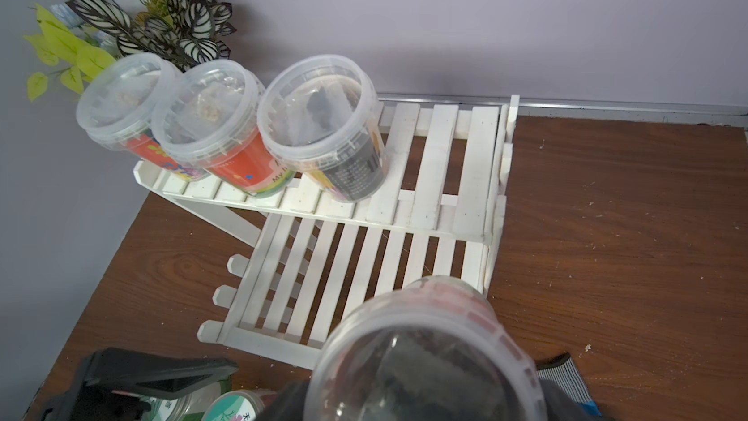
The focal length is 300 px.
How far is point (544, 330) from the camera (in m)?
0.42
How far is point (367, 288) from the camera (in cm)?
36.5
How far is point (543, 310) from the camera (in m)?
0.43
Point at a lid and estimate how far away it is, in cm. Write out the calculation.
Pixel: (118, 100)
Edges: (95, 140), (152, 53)
Apparent span = √((152 - 95)² + (140 - 53)²) = 104 px
Real span ≈ 6.9 cm
Distance from the camera = focal length × real span / apparent span = 300 × 6.9 / 104 = 19.9 cm
